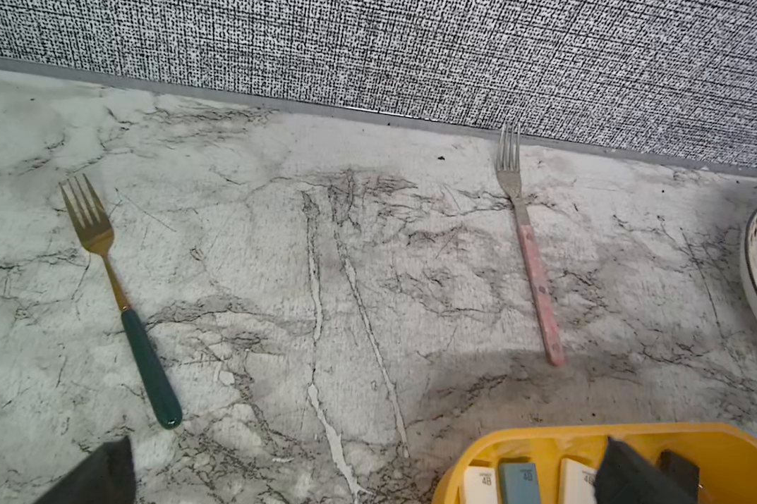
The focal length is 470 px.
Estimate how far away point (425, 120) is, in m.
0.502
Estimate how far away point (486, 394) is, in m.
0.354
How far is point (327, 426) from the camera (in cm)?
32.4
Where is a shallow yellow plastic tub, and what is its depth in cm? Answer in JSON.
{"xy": [751, 494], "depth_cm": 31.1}
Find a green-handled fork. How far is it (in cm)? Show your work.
Position in the image: (87, 212)
Opposite edges: (72, 178), (178, 424)
Apparent size = √((178 - 72)² + (424 - 178)²) = 268 px
True size ≈ 19.8 cm
Distance = focal length · true size / apparent size = 470 · 19.8 / 268 = 34.7 cm
